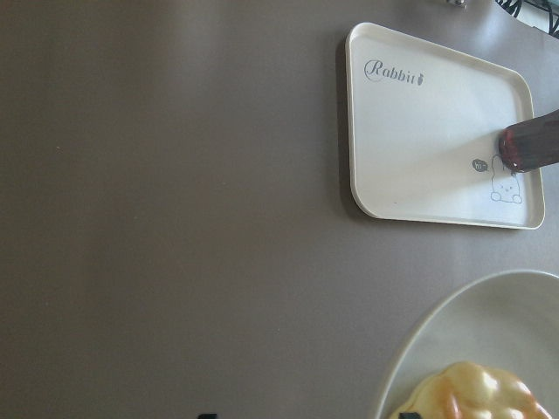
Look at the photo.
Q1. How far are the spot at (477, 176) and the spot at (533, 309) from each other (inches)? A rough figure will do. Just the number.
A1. 12

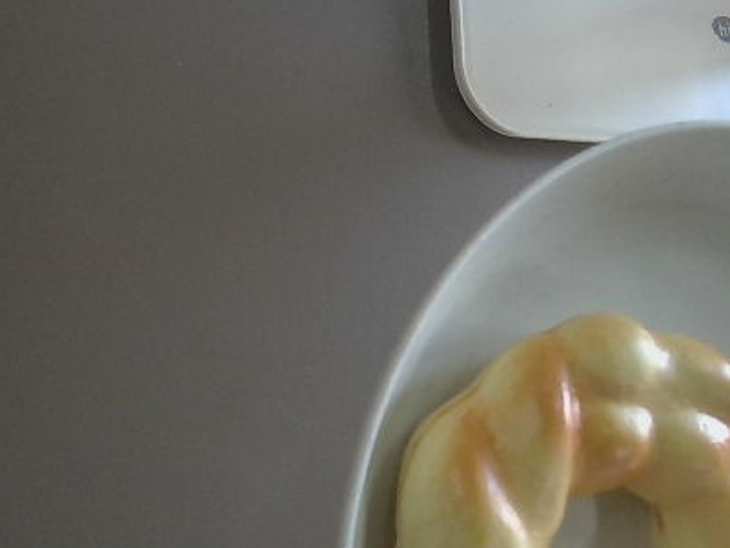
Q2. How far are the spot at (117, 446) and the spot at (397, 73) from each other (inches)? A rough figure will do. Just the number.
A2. 8

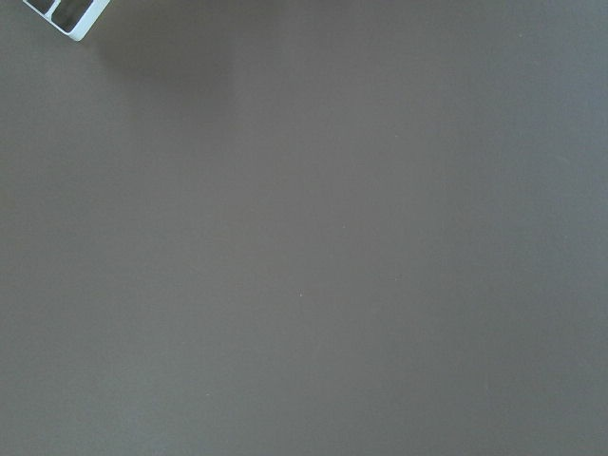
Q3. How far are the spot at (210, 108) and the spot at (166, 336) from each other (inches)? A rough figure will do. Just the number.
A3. 7

